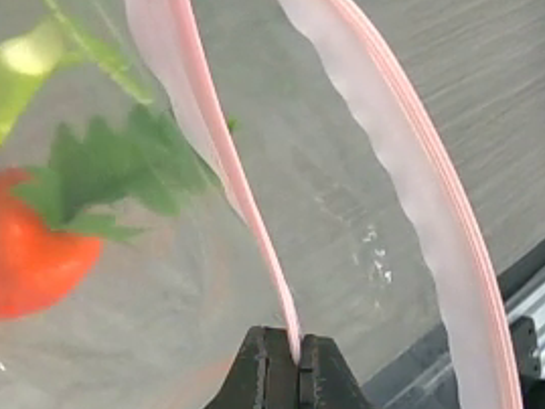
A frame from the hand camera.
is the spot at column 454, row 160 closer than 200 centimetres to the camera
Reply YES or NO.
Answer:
YES
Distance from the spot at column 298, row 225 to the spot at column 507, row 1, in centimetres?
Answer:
30.6
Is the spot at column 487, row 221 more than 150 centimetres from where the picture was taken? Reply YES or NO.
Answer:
NO
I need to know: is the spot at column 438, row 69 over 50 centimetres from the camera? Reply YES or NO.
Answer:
YES
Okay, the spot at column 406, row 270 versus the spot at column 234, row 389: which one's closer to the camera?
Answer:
spot at column 234, row 389
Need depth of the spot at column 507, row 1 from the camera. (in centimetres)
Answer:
69.5
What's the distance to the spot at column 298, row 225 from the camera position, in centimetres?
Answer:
54.9
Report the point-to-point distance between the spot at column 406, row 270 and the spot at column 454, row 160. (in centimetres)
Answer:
10.4
